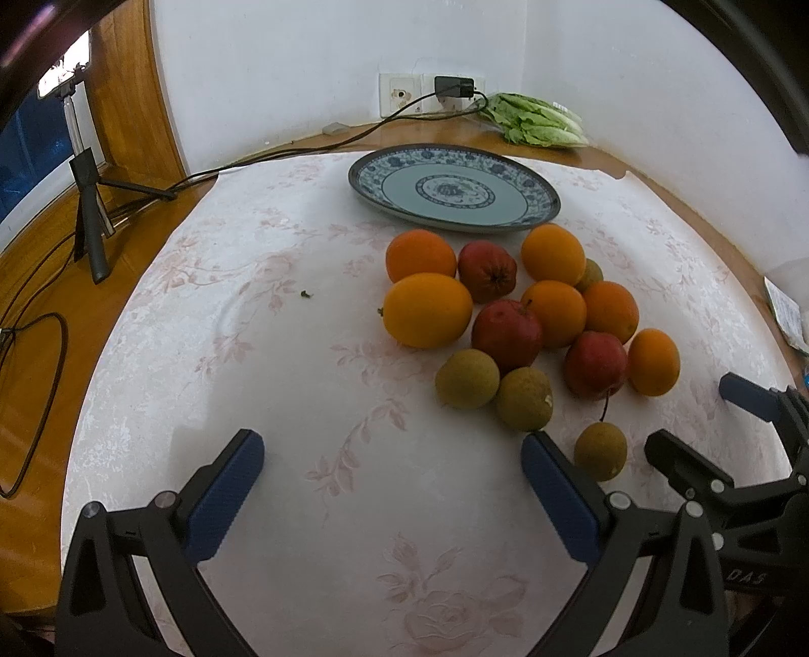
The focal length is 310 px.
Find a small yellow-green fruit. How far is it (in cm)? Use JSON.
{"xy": [467, 382], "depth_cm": 10.7}
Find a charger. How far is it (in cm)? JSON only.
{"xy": [448, 85], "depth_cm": 40.2}
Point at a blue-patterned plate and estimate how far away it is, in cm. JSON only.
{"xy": [439, 185], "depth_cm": 23.9}
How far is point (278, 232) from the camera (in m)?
0.20
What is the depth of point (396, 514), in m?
0.10
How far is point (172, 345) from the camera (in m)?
0.14
